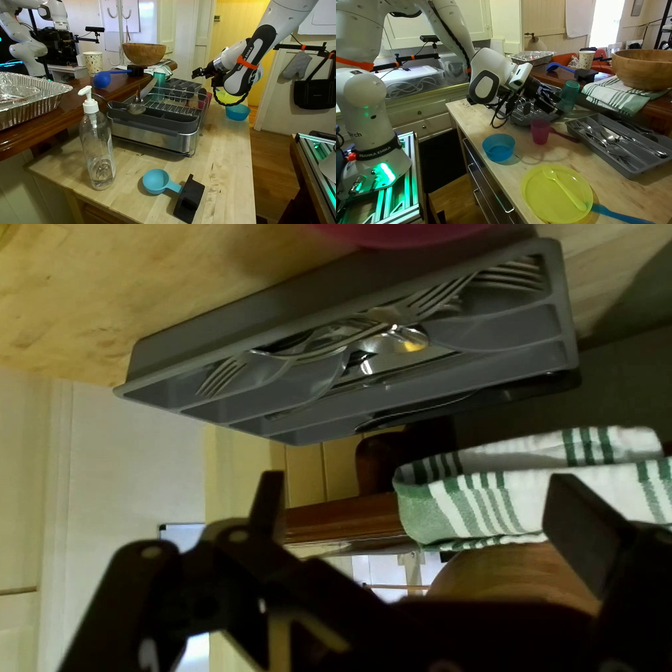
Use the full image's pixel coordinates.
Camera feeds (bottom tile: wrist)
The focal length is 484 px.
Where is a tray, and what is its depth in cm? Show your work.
Position in the image: (252, 318)
Endpoints: (115, 394), (569, 298)
Size in pixels = √((569 − 115)² + (394 − 298)²) = 464 px
Physical size ≈ 31.0 cm
Depth = focal length × physical size / size in pixels = 484 × 31.0 / 464 = 32.3 cm
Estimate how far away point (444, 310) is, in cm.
29.1
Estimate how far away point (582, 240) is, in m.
0.294
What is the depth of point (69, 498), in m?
1.645
